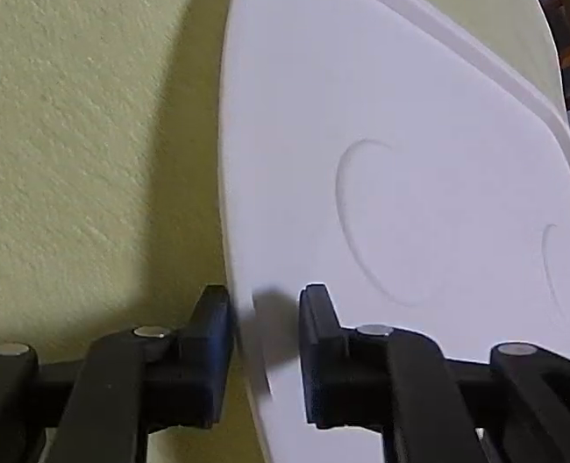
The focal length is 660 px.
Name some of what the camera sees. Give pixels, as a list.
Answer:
- white tray [411, 138]

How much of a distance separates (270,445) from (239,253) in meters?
0.047

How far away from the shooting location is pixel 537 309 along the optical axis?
0.891 feet

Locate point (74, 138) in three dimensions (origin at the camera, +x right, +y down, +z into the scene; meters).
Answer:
(-0.048, -0.020, 0.143)

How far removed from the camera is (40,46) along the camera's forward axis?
0.470 ft

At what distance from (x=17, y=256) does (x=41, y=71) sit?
46 mm

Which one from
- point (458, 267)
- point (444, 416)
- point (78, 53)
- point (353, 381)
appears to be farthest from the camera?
point (458, 267)

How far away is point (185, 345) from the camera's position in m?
0.111

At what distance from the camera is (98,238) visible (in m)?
0.140

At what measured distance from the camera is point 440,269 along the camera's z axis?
22.5cm

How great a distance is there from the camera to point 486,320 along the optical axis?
23.4 cm

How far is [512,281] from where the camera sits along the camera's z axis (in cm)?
26.3

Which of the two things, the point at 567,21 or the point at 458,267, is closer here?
the point at 458,267

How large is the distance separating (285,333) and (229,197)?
3.7cm

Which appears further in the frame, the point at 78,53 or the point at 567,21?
the point at 567,21

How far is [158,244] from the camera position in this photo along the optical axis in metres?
0.152

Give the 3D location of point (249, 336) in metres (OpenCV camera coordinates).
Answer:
(-0.008, 0.024, 0.153)

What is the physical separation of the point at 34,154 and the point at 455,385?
9.7cm
